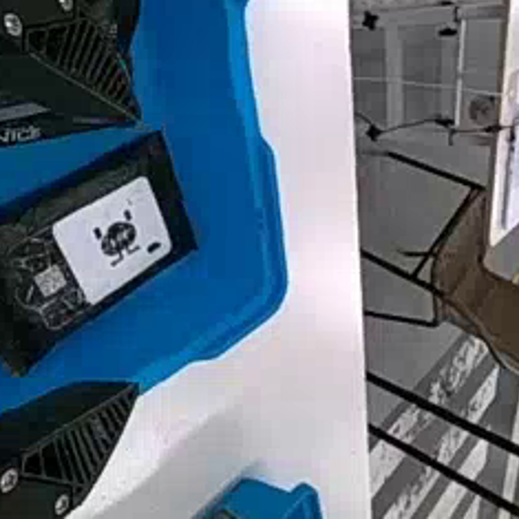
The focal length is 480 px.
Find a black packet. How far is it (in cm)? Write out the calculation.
Location: (47, 266)
Opposite edges: (45, 194), (101, 312)
Span in the image = √((101 − 45)² + (312 − 194)²) = 131 px
True span ≈ 7.6 cm
Depth = focal length × true span ÷ span in the image = 480 × 7.6 ÷ 131 = 27.8 cm
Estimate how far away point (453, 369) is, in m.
3.295
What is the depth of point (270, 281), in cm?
34.0
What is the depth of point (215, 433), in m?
0.446
